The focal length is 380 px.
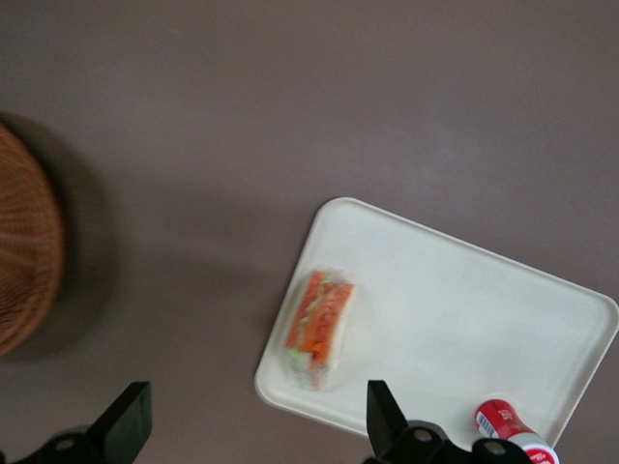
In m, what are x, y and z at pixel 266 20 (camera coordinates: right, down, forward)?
(-0.048, -0.226, 0.391)

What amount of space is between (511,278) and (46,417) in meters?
0.587

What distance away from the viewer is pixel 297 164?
1.356 feet

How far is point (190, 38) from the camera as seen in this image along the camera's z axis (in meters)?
0.394

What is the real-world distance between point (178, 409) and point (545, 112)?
21.50 inches

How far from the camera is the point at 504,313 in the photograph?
1.433 feet

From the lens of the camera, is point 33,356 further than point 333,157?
Yes

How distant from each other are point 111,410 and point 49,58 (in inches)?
16.99

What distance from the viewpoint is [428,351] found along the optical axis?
0.444 m

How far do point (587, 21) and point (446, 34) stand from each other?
14.5cm

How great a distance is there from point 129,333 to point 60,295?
91mm

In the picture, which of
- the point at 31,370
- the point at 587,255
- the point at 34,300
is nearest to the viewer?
the point at 34,300

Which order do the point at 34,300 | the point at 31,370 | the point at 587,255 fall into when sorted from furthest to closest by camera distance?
the point at 31,370
the point at 587,255
the point at 34,300

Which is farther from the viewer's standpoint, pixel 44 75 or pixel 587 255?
pixel 587 255

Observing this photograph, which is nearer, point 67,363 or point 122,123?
point 122,123

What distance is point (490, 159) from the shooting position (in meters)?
0.411

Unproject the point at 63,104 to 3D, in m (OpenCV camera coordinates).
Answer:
(-0.270, -0.143, 0.405)

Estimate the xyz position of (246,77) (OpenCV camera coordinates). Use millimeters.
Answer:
(-70, -170, 400)

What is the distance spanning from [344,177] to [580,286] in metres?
0.302

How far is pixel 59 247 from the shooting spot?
37.4 cm

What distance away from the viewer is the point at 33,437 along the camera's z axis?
0.468 m

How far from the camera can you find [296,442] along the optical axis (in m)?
0.467

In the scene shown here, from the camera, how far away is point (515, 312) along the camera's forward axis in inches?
17.19
